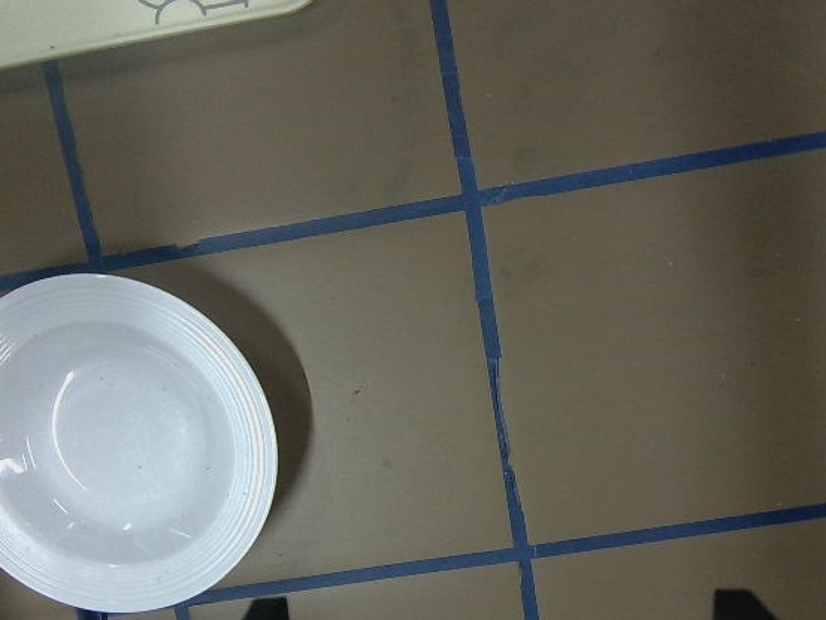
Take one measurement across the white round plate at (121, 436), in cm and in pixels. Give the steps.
Physical span ≈ 22.2 cm
Edges: (120, 278), (120, 611)
Span in the image = 611 − 278 = 333 px
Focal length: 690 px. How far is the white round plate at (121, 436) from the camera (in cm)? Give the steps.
Depth = focal length × physical span ÷ span in the image = 690 × 22.2 ÷ 333 = 46.0 cm
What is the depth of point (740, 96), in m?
0.421
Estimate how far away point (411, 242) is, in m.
0.442
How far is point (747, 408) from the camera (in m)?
0.454
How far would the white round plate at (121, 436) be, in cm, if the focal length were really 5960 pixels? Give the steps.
Depth = focal length × physical span ÷ span in the image = 5960 × 22.2 ÷ 333 = 397.3 cm
